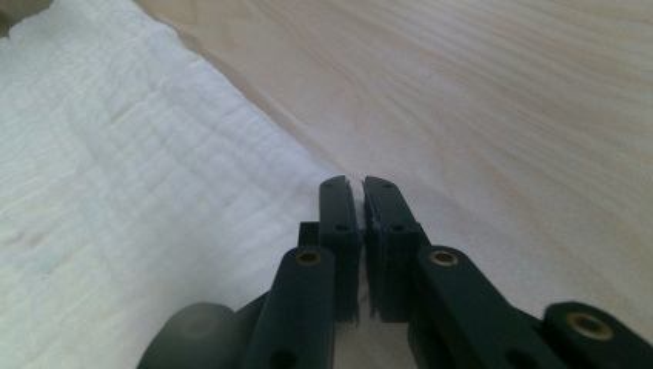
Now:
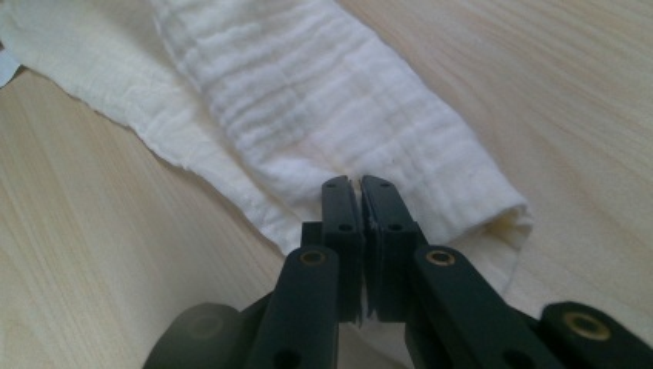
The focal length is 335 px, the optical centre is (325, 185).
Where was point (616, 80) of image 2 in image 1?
[561, 104]
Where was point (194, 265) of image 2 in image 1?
[145, 314]
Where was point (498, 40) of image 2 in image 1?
[445, 72]
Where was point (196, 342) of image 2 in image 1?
on the gripper
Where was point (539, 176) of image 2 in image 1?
[488, 206]
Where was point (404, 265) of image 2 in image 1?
on the gripper
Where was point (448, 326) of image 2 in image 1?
on the gripper
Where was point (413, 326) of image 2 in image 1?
on the gripper
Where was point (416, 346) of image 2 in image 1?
on the gripper
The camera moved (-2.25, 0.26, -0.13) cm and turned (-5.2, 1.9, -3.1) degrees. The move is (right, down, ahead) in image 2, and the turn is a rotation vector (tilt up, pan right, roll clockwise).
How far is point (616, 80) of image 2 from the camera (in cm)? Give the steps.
Same point in image 1: (561, 104)
Lens distortion: small
Without the rotation = (561, 104) rotated by (5.2, -1.9, 3.1) degrees = (555, 86)
Shift in x = 555 - 616 = -61 px
Pixels from centre = 555 - 325 = 230 px
Depth = (focal length * move right - pixels from centre * move ahead) / shift = (335 * (-2.25) - 230 * (-0.13)) / (-61) = (-753.75 - (-29.9)) / (-61) = -723.85 / (-61) = 11.9 cm
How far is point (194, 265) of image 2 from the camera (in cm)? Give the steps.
Same point in image 1: (145, 314)
Lens distortion: small
Without the rotation = (145, 314) rotated by (5.2, -1.9, 3.1) degrees = (130, 272)
Shift in x = 130 - 194 = -64 px
Pixels from centre = 130 - 325 = -195 px
Depth = (focal length * move right - pixels from centre * move ahead) / shift = (335 * (-2.25) - (-195) * (-0.13)) / (-64) = (-753.75 - 25.35) / (-64) = -779.1 / (-64) = 12.2 cm
